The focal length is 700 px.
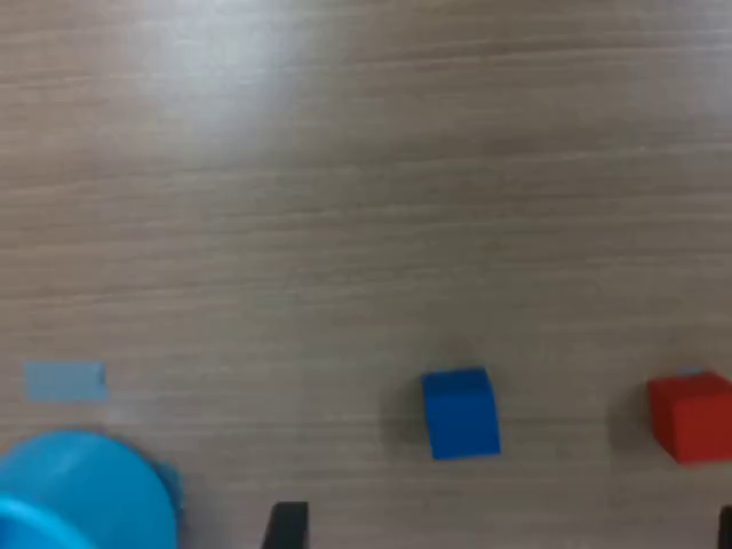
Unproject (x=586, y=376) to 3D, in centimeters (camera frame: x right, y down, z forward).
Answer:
(8.8, 4.0, 28.1)

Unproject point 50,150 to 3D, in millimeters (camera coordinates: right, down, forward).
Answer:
(-121, -49, 273)

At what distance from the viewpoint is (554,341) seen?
0.279 meters

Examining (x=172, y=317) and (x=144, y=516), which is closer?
(x=144, y=516)

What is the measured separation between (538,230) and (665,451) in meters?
0.104

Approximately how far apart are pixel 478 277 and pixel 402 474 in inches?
3.46

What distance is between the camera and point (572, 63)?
0.262 meters

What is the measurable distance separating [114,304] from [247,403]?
0.218 ft

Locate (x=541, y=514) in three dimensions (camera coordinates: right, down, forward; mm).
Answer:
(73, 98, 291)

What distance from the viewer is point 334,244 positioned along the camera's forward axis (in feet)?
0.904

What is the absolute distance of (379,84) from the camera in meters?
0.265

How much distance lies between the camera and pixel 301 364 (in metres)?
0.284

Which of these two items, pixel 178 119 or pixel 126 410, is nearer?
pixel 178 119

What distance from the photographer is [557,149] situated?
0.875 ft

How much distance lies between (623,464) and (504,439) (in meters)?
0.049

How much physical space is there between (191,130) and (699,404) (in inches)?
8.43

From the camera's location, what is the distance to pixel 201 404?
0.946 feet

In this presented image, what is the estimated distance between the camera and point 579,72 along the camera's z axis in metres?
0.262

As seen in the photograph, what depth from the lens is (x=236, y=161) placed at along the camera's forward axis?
271 millimetres

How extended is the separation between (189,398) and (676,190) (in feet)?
0.684
